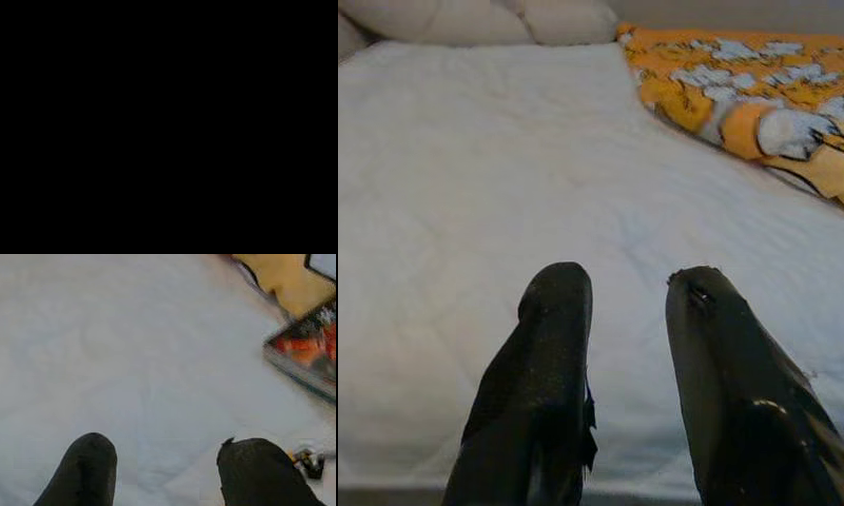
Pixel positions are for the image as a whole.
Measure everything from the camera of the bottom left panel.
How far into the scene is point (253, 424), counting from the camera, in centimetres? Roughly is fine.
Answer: 32cm
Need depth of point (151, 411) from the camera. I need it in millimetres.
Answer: 348mm
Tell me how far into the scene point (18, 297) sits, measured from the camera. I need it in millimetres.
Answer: 528mm
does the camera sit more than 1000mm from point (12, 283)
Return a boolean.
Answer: false
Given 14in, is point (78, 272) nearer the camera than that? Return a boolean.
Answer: false
